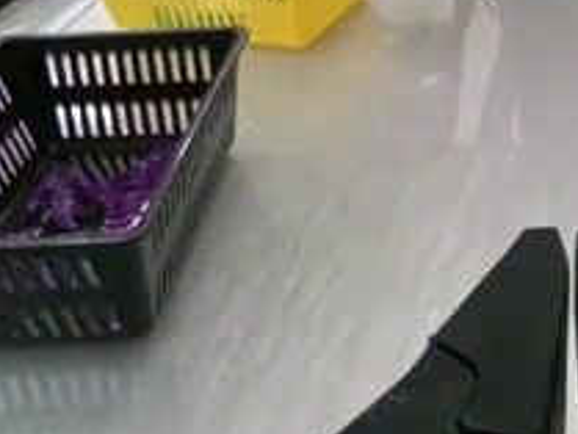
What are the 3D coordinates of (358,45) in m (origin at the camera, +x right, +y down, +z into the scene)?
(0.039, -0.095, 0.498)

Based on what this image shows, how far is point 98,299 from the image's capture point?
0.309 m

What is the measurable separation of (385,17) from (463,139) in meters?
0.149

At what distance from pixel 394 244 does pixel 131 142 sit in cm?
14.2

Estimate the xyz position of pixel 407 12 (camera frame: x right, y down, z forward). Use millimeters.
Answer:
(71, -122, 525)

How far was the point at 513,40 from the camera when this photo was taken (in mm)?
475

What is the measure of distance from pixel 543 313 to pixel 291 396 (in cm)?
22.0

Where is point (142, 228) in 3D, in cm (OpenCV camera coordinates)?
(-4.3, 0.3, 29.5)

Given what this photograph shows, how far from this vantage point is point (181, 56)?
409mm

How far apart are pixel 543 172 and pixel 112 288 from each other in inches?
6.97

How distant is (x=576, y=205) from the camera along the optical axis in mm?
346

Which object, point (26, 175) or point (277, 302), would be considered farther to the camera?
point (26, 175)

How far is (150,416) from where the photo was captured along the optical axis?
0.981 ft

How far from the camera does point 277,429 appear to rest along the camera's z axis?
284mm

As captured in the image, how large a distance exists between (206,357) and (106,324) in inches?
1.34

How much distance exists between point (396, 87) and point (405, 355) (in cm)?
19.0

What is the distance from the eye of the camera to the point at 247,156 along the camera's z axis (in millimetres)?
417

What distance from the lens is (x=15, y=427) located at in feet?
1.007

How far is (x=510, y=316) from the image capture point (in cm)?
7.9
